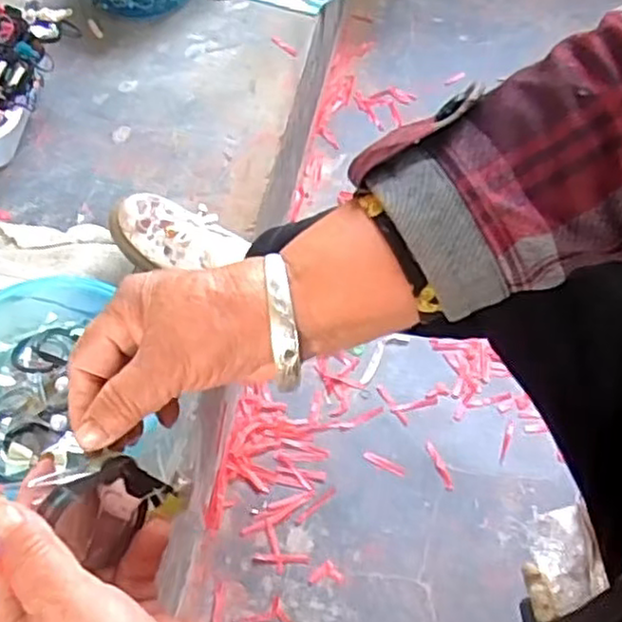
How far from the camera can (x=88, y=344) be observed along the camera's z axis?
0.308 metres

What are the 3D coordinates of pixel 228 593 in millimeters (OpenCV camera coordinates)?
(-91, 303, 761)

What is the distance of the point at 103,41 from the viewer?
1.047 m

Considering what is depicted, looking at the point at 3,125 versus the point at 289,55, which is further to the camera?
the point at 289,55

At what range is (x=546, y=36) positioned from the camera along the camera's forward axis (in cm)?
137.4

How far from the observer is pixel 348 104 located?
4.133 feet

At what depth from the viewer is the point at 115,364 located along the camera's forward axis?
0.310m

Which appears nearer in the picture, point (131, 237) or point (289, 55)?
point (131, 237)

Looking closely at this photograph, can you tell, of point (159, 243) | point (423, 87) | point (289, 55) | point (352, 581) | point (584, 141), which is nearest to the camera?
point (584, 141)

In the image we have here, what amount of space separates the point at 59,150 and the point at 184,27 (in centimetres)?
32.6

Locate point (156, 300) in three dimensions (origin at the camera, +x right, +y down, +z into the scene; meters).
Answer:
(-0.068, -0.005, 0.298)

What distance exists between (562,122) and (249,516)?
2.072ft

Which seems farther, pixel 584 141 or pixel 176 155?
pixel 176 155

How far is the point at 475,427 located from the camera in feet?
2.910

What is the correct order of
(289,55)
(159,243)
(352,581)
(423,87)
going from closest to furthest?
(159,243), (352,581), (289,55), (423,87)

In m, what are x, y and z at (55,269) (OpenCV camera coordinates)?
(-0.295, -0.048, 0.768)

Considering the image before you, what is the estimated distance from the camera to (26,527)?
0.906ft

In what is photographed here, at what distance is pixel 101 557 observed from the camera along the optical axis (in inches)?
12.03

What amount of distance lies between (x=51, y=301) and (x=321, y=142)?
628 mm

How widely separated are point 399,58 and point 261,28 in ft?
1.243

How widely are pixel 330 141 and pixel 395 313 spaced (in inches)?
36.87

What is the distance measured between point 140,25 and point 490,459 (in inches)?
32.65

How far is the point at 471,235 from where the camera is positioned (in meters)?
0.294
